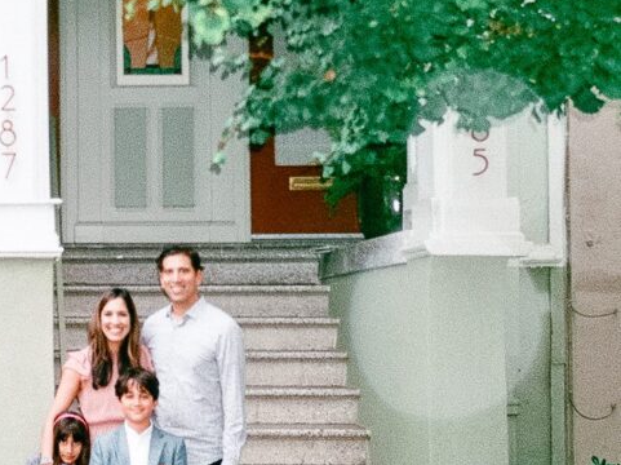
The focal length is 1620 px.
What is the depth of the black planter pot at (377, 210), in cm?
918.8
